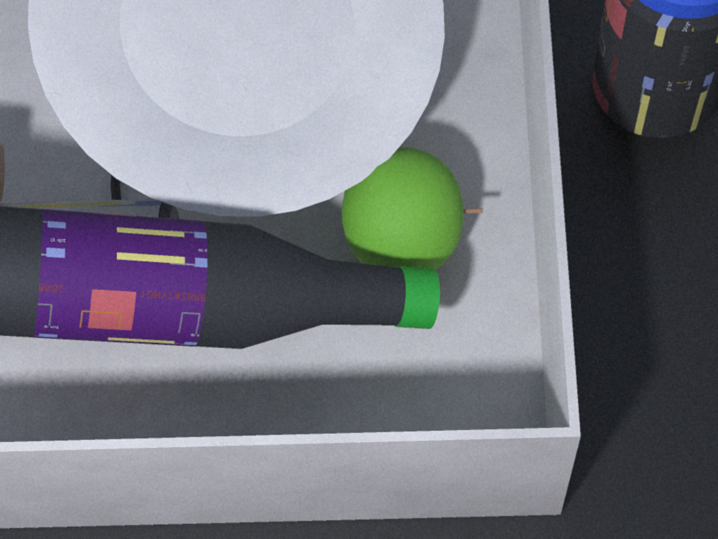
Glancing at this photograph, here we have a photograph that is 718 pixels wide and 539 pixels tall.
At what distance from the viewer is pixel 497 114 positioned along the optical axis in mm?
893

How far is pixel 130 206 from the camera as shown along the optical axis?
0.81 metres

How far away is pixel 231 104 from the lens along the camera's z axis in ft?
2.70

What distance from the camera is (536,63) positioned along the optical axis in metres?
0.81

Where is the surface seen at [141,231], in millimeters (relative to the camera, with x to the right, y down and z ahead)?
(-100, -18, 742)

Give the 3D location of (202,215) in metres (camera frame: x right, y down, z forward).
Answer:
(-0.085, -0.029, 0.875)

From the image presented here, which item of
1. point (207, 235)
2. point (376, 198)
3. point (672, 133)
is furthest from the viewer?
point (672, 133)

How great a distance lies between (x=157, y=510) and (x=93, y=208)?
0.15m

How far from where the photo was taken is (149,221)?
2.463ft

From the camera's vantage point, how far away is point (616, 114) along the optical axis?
0.88 metres

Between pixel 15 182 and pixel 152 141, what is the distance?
12.0 cm

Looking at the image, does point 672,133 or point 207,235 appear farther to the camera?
point 672,133

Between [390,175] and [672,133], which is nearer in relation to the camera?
[390,175]

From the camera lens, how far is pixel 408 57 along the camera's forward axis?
2.722 ft

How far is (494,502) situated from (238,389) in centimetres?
14.7

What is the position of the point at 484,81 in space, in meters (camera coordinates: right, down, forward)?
(0.071, -0.105, 0.902)

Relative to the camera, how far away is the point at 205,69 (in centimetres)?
82.5

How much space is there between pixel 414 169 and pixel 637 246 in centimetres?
13.8

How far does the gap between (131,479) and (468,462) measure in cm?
15.5

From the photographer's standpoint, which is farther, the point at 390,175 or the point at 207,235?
the point at 390,175

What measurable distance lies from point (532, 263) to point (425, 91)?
110 mm

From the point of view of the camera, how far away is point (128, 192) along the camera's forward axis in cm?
88.3

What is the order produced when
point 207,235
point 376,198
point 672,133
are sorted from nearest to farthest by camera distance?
point 207,235 < point 376,198 < point 672,133
